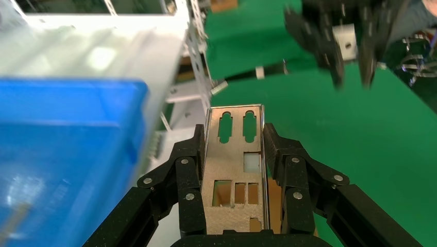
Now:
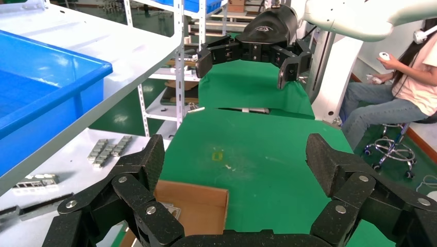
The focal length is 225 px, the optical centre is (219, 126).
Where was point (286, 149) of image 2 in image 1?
[334, 107]
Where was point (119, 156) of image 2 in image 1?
[157, 159]
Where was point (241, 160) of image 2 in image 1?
[292, 133]
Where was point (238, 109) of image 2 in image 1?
[253, 70]
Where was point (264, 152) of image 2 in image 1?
[312, 117]
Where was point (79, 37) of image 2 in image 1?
[76, 48]
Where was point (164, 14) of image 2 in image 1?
out of view
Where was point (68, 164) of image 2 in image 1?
hidden
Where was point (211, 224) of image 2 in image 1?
hidden
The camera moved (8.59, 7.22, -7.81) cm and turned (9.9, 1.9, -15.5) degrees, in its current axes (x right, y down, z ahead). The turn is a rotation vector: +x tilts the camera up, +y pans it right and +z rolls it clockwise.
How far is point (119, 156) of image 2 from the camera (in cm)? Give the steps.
Match in image 1: (157, 159)
Lens distortion: small
With the camera's turn undone = (157, 159) rotated by (-9.9, -1.9, 15.5) degrees = (134, 180)
Disparity in y = 180 - 156 = 24 px
Pixels from centre = 180 - 126 = 54 px
Depth = (focal length · move down - pixels from centre · move ahead) / disparity = (225 · 7.22 - 54 · (-7.81)) / 24 = (1624.5 - (-421.74)) / 24 = 2046.24 / 24 = 85.3 cm
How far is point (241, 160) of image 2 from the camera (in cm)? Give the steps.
Match in image 1: (292, 133)
Lens distortion: small
With the camera's turn undone = (292, 133) rotated by (-9.9, -1.9, 15.5) degrees = (276, 191)
Disparity in x = 276 - 241 = 35 px
Pixels from centre = 276 - 219 = 57 px
Depth = (focal length · move right - pixels from centre · move ahead) / disparity = (225 · 8.59 - 57 · (-7.81)) / 35 = (1932.75 - (-445.17)) / 35 = 2377.92 / 35 = 67.9 cm
